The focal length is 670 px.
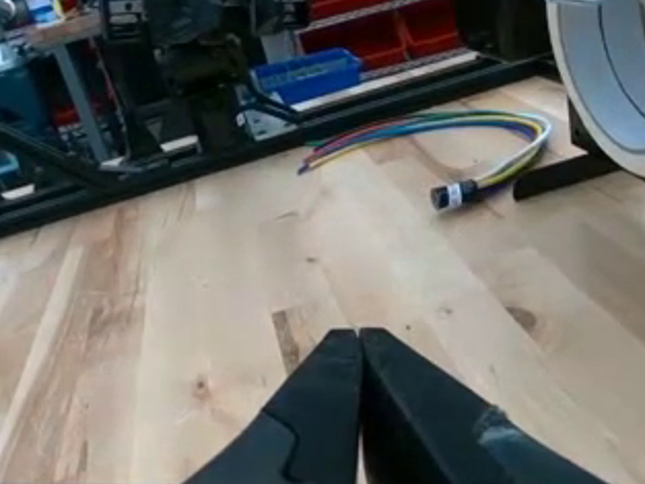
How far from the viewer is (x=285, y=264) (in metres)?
0.504

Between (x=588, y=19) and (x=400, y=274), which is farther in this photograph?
(x=400, y=274)

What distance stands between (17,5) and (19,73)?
0.298m

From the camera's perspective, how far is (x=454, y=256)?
0.454m

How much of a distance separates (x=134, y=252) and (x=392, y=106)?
13.06 inches

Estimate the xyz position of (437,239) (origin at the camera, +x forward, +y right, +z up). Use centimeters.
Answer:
(48.0, 8.2, 0.1)

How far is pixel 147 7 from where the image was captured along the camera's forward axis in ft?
1.694

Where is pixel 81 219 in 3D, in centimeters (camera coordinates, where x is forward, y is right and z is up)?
(71.2, -26.3, 2.5)

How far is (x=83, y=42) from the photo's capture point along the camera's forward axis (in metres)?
2.652

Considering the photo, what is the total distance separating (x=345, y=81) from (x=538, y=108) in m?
2.143

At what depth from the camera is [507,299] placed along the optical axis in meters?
0.396

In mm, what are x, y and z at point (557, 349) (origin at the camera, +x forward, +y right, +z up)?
(348, 120, -55)

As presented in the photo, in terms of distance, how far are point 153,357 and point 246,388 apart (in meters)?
0.084

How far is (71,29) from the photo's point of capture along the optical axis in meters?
2.360

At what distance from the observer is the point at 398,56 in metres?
3.698

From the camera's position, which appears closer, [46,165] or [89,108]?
[46,165]

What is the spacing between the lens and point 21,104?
238.6 cm

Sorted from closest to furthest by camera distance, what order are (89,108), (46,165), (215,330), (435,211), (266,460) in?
1. (266,460)
2. (215,330)
3. (435,211)
4. (46,165)
5. (89,108)

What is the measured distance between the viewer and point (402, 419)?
7.5 cm

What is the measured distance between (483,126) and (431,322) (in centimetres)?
32.6

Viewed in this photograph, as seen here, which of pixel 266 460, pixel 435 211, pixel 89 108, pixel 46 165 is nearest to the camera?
pixel 266 460

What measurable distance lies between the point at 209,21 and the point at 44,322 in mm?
268

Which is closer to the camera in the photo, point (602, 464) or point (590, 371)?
point (602, 464)
